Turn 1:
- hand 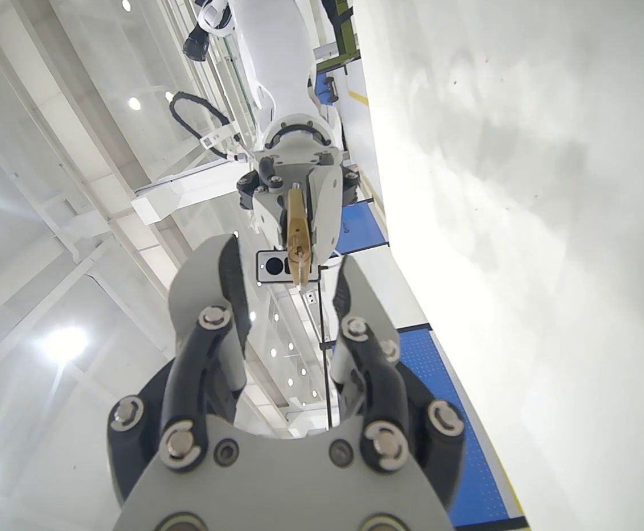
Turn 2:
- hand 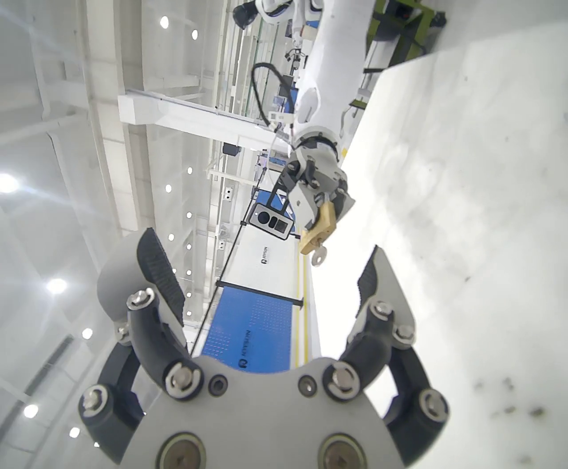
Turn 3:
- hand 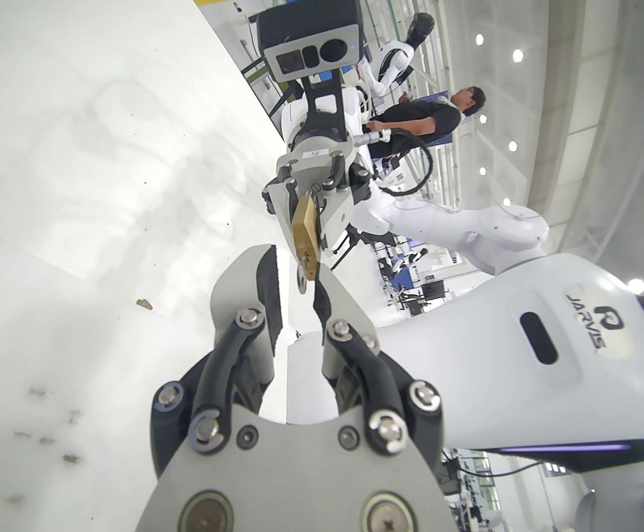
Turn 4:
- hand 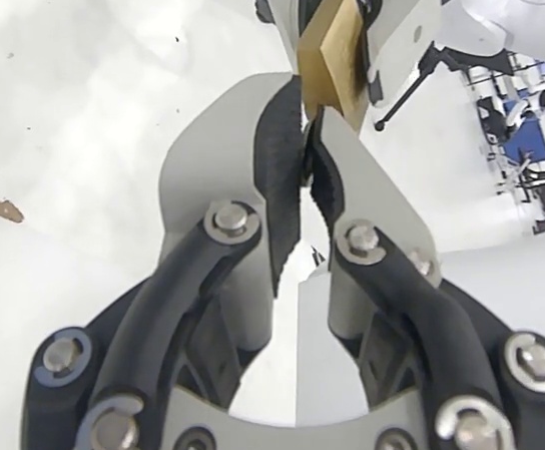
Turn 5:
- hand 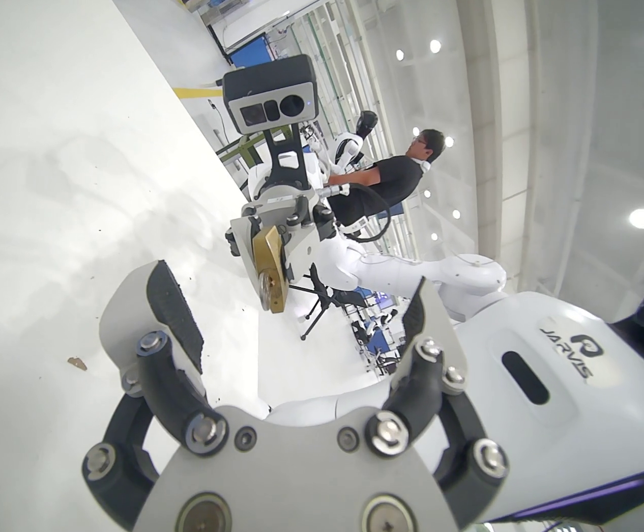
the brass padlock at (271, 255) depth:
0.4 feet
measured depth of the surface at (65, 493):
0.4 feet
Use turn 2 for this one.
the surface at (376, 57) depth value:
7.1 feet
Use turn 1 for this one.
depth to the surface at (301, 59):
1.0 feet
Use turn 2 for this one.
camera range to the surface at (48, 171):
9.0 feet
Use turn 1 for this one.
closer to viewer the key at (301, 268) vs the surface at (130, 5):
The key at (301, 268)
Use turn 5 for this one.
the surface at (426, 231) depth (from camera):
18.7 feet
